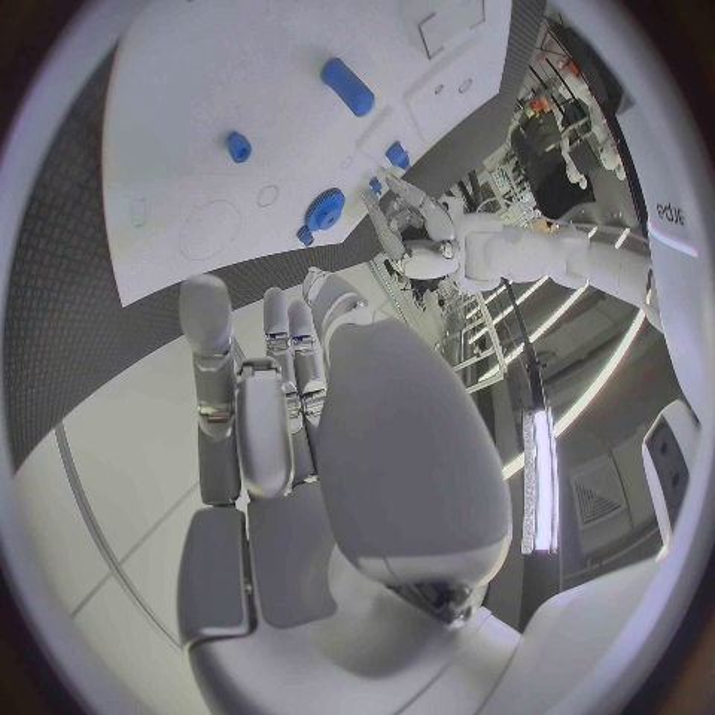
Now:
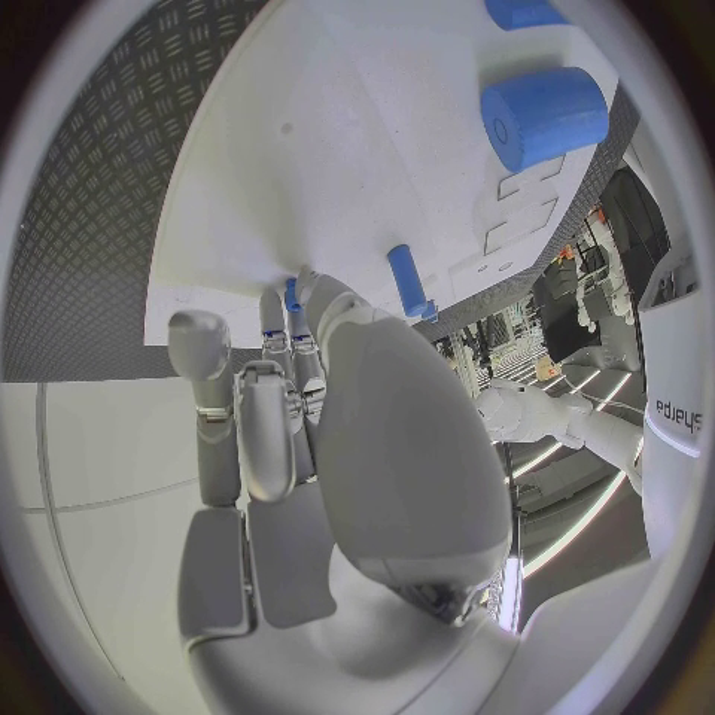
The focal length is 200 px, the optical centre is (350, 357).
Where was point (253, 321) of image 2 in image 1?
[213, 214]
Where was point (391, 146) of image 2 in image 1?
out of view
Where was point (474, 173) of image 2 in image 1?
out of view
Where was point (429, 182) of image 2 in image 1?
out of view
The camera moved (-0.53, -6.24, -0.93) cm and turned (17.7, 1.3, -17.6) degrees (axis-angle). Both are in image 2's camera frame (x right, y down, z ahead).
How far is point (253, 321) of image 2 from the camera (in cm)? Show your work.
In image 1: (213, 214)
Lens distortion: too large to triangulate
Estimated depth: about 17.5 cm
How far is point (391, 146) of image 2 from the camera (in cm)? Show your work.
In image 1: out of view, so can't triangulate
Estimated depth: about 6.9 cm
